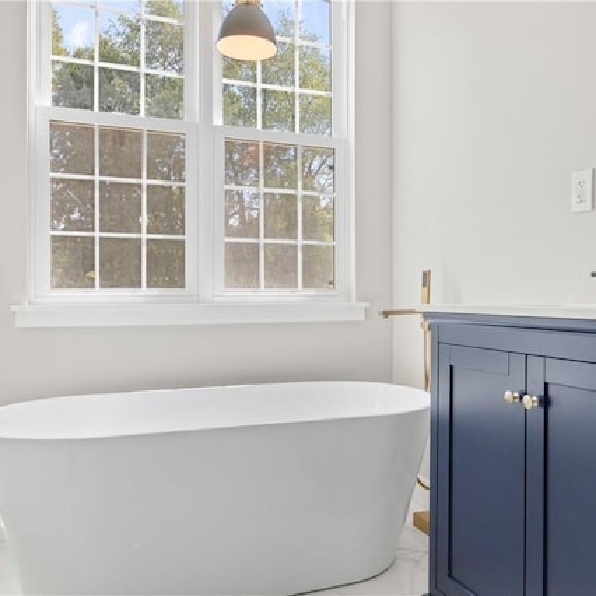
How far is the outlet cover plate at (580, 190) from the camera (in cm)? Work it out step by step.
Edge pixels: (582, 170), (582, 212)
True size: about 13.9 cm
Apparent size = 212 - 170 = 42 px
Focal length: about 600 px
Depth = focal length * true size / apparent size = 600 * 13.9 / 42 = 198.6 cm
